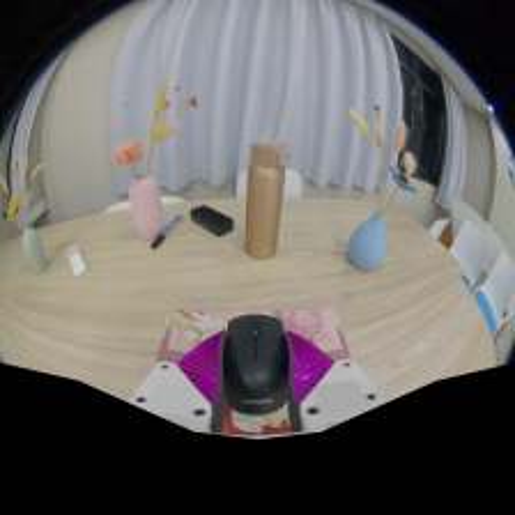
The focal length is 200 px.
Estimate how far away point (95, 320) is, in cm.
23.4
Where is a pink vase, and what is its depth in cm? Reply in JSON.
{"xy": [143, 191], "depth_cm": 34.4}
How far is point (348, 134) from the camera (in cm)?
85.6
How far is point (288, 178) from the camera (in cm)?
98.5
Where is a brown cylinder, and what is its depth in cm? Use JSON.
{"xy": [267, 168], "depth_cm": 28.8}
